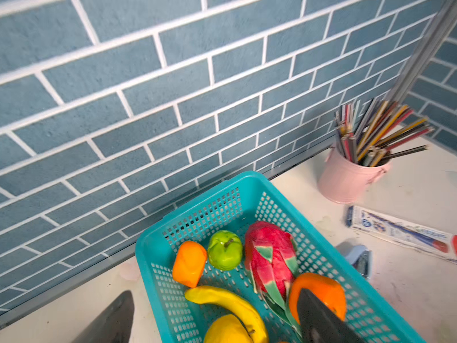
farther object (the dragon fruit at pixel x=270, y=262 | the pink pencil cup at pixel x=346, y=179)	The pink pencil cup
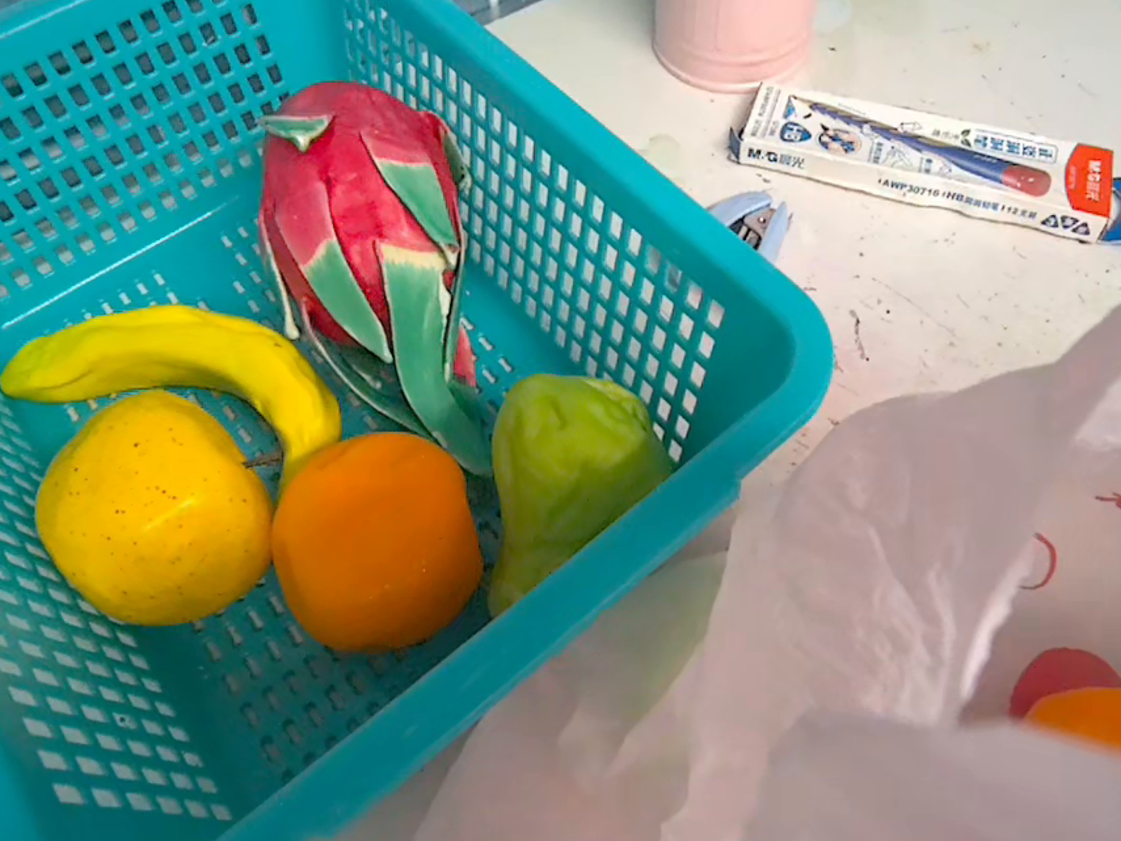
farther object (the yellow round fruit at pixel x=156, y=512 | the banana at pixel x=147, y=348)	The banana
